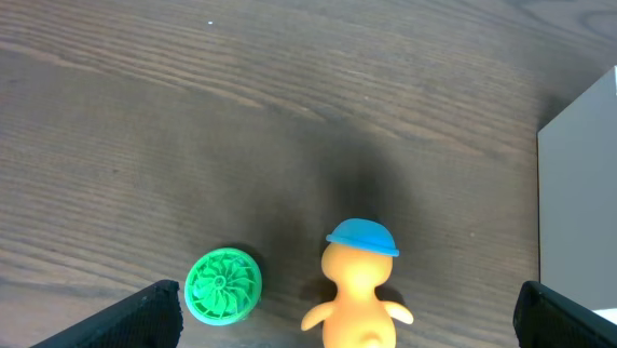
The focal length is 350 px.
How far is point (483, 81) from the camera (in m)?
0.387
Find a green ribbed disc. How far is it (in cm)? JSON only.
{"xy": [223, 285], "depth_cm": 24.1}
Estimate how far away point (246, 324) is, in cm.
25.6
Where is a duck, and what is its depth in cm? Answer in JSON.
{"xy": [362, 294], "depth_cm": 24.0}
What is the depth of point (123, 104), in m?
0.321
